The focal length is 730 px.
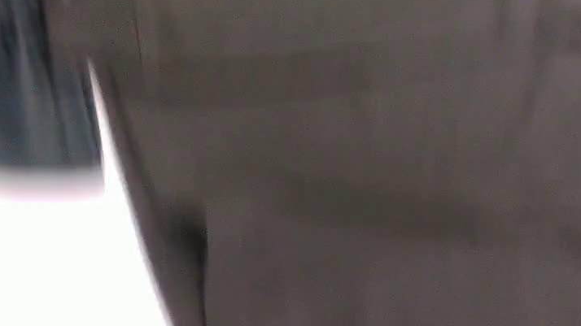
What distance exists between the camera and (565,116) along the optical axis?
1.533 ft

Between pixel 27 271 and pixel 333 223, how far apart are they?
0.519ft

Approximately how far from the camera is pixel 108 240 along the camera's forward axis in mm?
396

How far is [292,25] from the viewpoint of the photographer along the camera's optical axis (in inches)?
19.23

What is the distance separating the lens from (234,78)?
1.509 feet

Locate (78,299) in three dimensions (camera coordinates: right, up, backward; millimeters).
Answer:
(-105, -68, -379)

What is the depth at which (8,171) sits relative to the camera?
0.412 metres

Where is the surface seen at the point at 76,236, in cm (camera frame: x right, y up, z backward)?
(-11.0, -3.9, -39.6)

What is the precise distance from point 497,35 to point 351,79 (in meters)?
0.116

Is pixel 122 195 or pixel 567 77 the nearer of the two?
pixel 122 195

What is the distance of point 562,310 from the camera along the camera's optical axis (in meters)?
0.398

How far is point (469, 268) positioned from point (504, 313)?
0.031m

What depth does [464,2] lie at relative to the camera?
51.6 cm

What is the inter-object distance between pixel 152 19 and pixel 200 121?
0.083m

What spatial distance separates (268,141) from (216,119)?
1.30 inches

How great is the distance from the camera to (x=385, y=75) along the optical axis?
0.473m

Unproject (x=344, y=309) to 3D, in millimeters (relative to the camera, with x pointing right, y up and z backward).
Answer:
(28, -77, -385)

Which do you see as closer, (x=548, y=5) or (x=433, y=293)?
(x=433, y=293)

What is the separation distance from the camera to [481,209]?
0.423 meters

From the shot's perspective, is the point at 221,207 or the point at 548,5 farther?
the point at 548,5

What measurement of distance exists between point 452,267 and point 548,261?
2.30 inches
